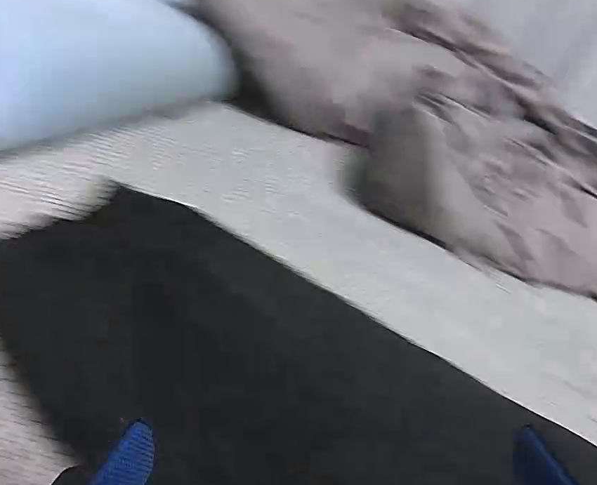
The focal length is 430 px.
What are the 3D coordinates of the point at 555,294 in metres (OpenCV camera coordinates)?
(0.393, 0.070, 0.578)

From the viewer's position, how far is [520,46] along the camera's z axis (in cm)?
142.4

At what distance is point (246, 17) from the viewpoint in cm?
56.5

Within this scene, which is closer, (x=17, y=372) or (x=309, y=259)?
(x=17, y=372)

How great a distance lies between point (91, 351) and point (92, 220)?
0.130 metres

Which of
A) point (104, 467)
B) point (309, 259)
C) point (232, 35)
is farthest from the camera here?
point (232, 35)

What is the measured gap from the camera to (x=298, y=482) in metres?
0.199

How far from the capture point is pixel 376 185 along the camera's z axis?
523mm

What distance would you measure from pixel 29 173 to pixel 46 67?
4.33 inches

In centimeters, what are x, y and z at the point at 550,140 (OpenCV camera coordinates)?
(47.5, -21.2, 71.9)

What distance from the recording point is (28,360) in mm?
200

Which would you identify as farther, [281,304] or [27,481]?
[281,304]

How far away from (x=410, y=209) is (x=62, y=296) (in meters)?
0.394

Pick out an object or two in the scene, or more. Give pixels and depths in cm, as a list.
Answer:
- pants (274, 390): 24.6 cm
- pillow (50, 46): 35.7 cm
- grey blanket (520, 158): 68.2 cm

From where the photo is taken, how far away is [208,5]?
549mm

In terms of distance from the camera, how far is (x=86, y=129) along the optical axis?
0.401 metres

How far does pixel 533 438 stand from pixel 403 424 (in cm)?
17.9

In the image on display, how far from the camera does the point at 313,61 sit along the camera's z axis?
0.601m
